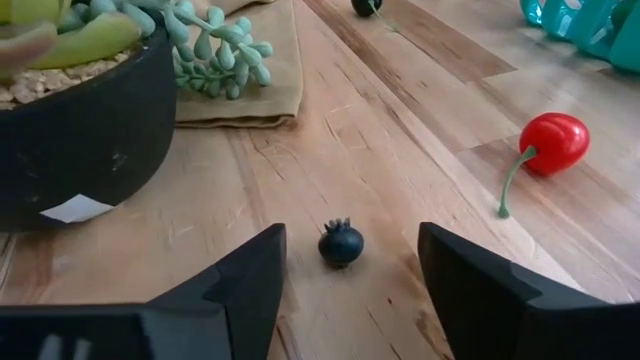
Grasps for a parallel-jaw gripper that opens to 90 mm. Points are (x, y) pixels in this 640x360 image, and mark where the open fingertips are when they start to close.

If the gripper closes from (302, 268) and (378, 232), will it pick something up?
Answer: Yes

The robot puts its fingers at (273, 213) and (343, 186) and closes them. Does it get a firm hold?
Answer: No

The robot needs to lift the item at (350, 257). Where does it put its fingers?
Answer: [[295, 229], [392, 269]]

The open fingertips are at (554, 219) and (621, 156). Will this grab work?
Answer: No

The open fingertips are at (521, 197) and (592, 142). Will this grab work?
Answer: Yes

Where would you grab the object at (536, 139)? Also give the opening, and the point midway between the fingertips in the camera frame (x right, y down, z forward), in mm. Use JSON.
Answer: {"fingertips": [[462, 148], [633, 167]], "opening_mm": 70, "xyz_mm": [95, -10, 140]}

